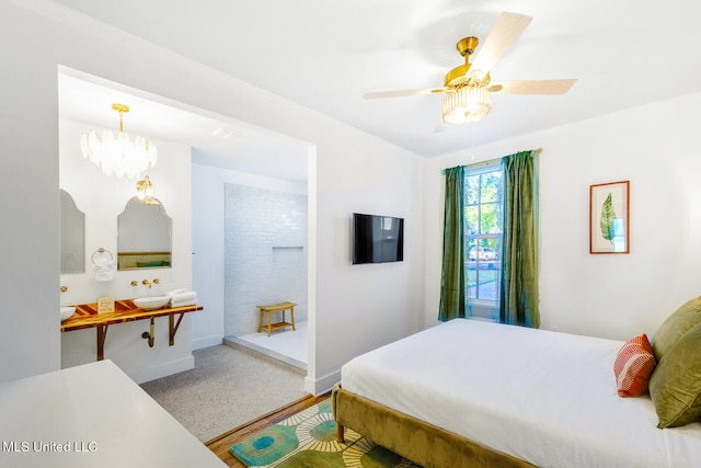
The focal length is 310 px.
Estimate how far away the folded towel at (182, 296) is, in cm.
317.8
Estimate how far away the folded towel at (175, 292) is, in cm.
329.5
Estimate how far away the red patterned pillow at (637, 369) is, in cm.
160.2
